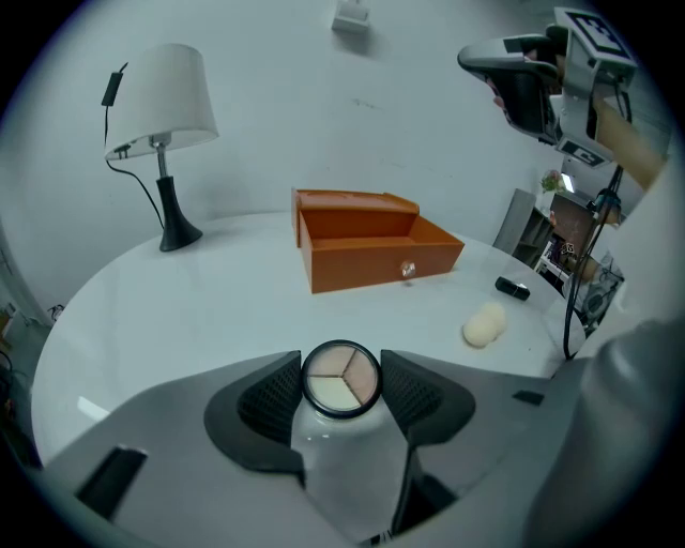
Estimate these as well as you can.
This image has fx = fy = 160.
Seen from the camera, which is farther off, the round compact at column 340, row 378 or the orange box at column 368, row 247?
Answer: The orange box.
For my depth test, please say which of pixel column 196, row 232 and pixel column 447, row 344 is the farther object.
Answer: Pixel column 196, row 232.
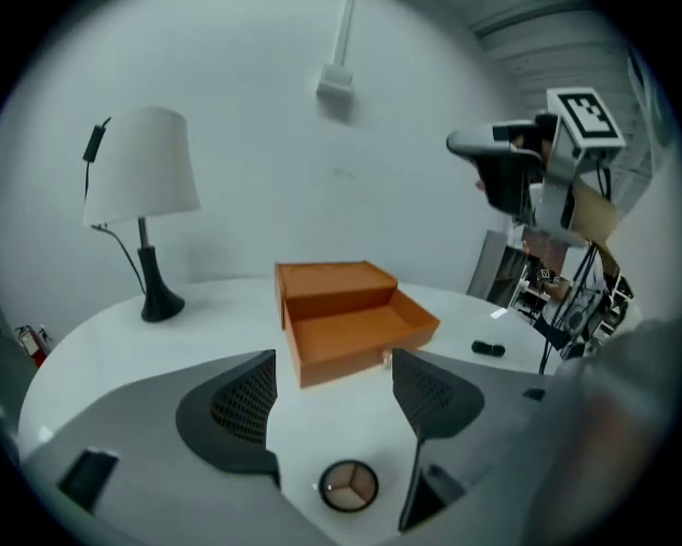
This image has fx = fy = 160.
Seen from the camera, which is farther off, pixel column 267, row 298 or pixel column 306, row 240?
Answer: Pixel column 306, row 240.
For my depth test, please say which of pixel column 211, row 276 and pixel column 290, row 276 is the farther object.
Answer: Pixel column 211, row 276.
